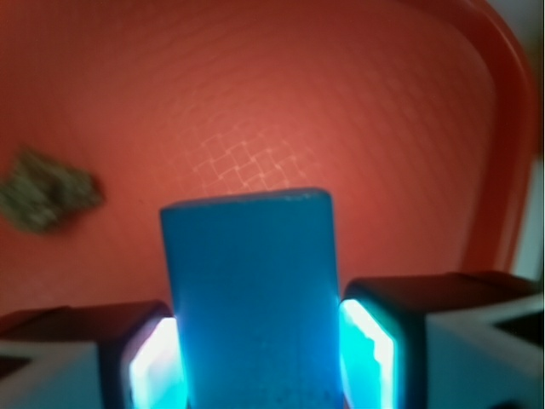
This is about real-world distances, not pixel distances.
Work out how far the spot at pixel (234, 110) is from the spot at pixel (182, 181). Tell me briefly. Around 4.4 cm, point to point.
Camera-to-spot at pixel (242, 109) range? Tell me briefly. 13.9 cm from the camera.
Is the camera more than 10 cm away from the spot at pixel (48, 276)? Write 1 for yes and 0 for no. 1
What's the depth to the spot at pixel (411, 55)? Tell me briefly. Close to 14.2 cm.
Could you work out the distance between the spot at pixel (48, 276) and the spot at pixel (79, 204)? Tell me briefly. roughly 4.0 cm
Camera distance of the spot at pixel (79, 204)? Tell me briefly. Roughly 13.1 cm from the viewpoint.
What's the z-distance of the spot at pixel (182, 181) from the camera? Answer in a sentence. The camera is 13.7 cm from the spot at pixel (182, 181).
